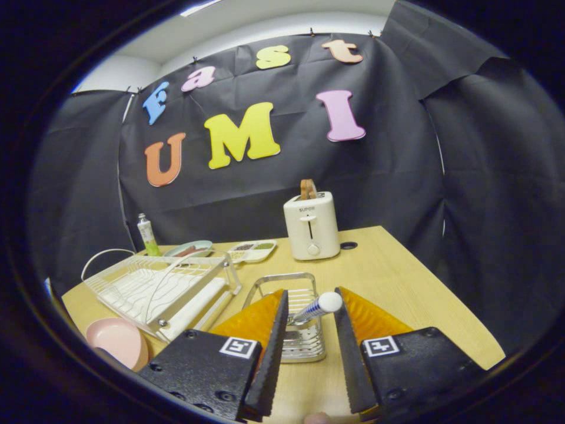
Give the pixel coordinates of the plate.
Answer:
(118, 340)

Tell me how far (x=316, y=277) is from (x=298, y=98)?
782 mm

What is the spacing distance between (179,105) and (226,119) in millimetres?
393

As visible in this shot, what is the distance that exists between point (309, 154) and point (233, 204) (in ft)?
1.261

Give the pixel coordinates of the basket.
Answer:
(298, 330)

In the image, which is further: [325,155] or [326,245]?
[325,155]

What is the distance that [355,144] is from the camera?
2.186 feet

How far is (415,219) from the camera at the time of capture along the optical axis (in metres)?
0.635

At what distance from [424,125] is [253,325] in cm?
90.6

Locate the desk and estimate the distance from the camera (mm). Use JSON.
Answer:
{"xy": [401, 277], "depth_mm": 268}

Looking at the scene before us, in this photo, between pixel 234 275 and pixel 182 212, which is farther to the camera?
pixel 182 212

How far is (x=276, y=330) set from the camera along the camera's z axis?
8.7 centimetres

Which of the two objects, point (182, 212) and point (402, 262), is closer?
point (402, 262)

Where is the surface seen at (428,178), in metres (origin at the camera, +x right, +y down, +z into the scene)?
(0.581, -0.164, 0.591)

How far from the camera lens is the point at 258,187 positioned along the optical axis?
756mm

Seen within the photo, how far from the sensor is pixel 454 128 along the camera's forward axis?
403 millimetres

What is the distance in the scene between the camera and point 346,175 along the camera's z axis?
0.694 meters

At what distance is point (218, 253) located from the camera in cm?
63.4

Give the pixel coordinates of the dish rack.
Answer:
(159, 282)

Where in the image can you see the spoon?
(315, 307)

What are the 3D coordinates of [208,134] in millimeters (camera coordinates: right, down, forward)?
(-356, -406, 763)

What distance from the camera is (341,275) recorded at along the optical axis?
13.22 inches
